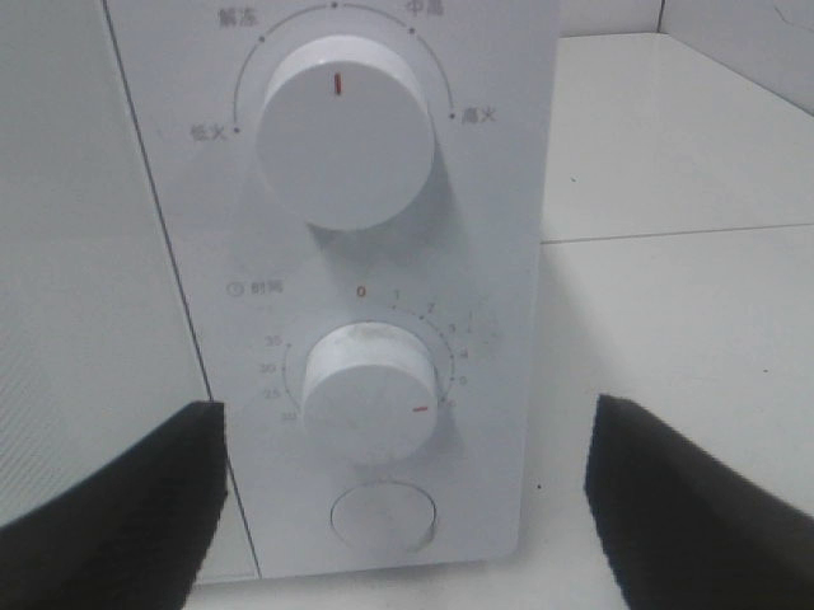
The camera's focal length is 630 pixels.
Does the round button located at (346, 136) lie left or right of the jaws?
left

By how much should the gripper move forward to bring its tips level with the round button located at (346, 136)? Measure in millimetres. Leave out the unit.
29

